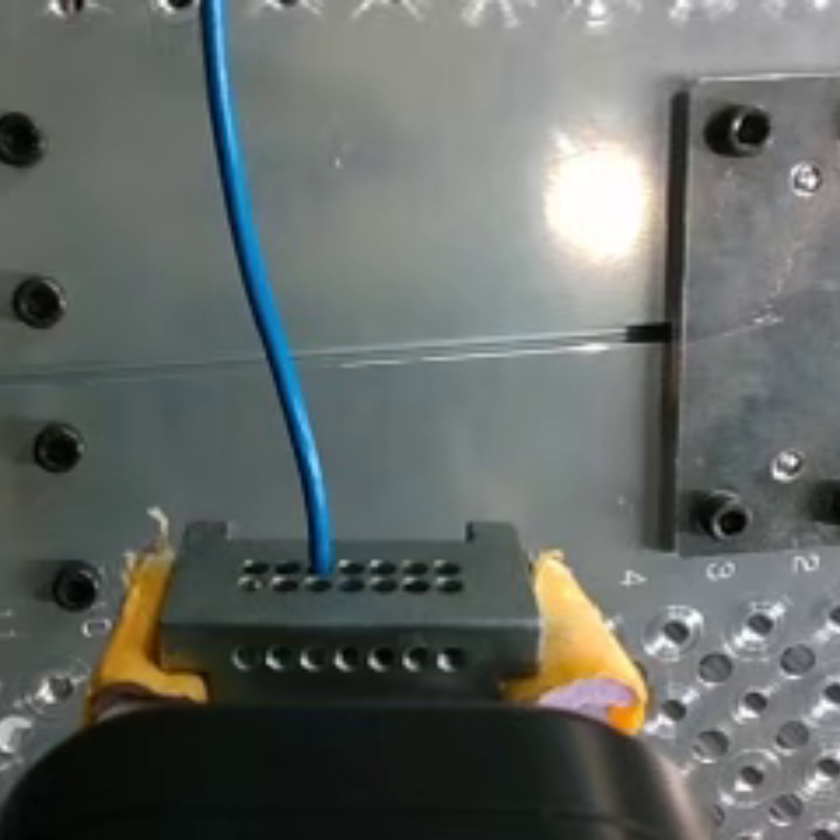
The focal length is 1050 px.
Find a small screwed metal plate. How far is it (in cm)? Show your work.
Position in the image: (796, 306)
Opposite edges: (776, 552), (802, 74)
Span in pixels = √((802 − 776)² + (552 − 74)²) = 479 px
True span ≈ 10.0 cm
Distance from the camera = focal length × true span ÷ span in pixels = 1050 × 10.0 ÷ 479 = 21.9 cm
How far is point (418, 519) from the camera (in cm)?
23.0
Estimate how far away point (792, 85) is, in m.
0.208
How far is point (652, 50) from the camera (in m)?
0.208
